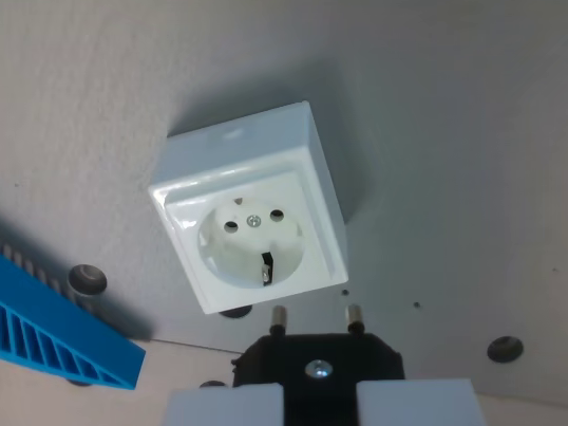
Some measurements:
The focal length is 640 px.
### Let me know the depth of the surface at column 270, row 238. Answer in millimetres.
250 mm

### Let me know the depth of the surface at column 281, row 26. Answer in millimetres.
242 mm

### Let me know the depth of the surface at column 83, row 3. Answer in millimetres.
242 mm

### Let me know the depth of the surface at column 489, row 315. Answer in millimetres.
307 mm

